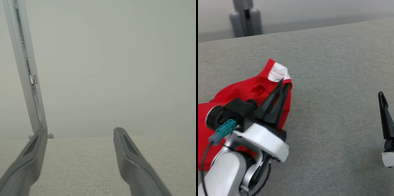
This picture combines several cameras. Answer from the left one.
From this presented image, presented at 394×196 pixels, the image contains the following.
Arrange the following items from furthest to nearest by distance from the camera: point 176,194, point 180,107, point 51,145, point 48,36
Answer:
point 180,107
point 48,36
point 51,145
point 176,194

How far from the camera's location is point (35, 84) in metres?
0.672

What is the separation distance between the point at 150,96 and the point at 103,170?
1.472 feet

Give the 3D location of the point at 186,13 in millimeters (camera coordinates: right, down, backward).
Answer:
(284, -273, -602)

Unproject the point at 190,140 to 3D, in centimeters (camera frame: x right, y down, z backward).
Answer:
(22.6, 10.6, -42.4)

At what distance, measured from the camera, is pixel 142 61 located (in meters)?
0.647

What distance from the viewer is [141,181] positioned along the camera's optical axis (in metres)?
0.068

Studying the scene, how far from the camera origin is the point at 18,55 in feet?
2.073

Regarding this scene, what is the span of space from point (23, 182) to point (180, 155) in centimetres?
36.8

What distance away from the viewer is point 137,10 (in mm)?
600

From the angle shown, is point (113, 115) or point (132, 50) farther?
point (113, 115)

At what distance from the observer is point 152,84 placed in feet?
2.196

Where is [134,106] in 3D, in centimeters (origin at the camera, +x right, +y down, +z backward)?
(14.4, 3.5, -69.6)

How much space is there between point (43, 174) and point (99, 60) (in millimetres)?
469

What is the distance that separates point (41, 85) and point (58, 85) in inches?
2.82

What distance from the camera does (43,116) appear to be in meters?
0.714

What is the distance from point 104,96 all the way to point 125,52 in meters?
0.182

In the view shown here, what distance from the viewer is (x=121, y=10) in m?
0.600

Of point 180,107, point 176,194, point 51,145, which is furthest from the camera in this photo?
point 180,107

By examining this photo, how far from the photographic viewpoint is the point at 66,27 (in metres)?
0.613

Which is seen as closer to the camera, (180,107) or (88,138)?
(88,138)

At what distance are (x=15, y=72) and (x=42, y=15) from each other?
239 millimetres

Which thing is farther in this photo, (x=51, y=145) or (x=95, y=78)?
(x=95, y=78)
